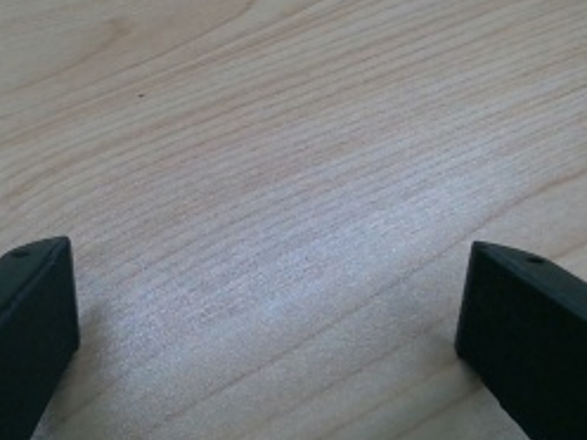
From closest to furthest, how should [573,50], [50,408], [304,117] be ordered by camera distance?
[50,408]
[304,117]
[573,50]

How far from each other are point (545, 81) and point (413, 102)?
3.9cm

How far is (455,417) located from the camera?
4.13 inches

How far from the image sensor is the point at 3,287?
66 mm

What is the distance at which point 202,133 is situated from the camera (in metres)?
0.131

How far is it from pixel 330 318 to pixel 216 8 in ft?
0.326

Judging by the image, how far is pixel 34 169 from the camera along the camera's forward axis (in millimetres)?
119

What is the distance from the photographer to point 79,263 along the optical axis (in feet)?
0.358

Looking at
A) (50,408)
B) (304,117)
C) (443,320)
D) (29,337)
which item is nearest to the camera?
(29,337)

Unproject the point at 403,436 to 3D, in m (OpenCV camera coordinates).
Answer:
(0.021, 0.042, 0.102)

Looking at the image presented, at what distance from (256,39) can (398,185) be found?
2.35 inches

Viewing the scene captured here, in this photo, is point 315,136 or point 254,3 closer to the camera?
point 315,136

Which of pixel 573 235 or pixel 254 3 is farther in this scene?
pixel 254 3

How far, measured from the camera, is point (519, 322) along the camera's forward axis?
8.2 centimetres

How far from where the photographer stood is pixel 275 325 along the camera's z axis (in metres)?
0.109

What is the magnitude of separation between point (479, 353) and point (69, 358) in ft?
0.252

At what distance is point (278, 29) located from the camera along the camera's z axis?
0.500ft

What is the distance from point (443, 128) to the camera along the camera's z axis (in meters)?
0.141

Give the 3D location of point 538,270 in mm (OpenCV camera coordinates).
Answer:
(36, 8, 83)

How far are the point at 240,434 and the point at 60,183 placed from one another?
0.234ft

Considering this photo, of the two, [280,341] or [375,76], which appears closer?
[280,341]

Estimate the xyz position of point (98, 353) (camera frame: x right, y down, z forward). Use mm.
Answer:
(-40, 28, 100)
